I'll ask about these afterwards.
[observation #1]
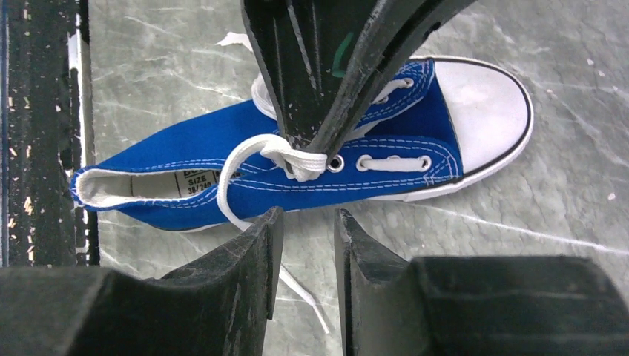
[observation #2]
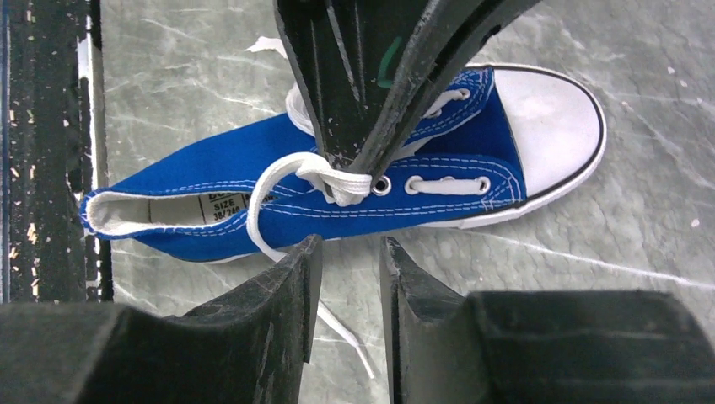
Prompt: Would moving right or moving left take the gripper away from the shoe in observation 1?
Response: right

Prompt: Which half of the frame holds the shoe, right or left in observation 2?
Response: left

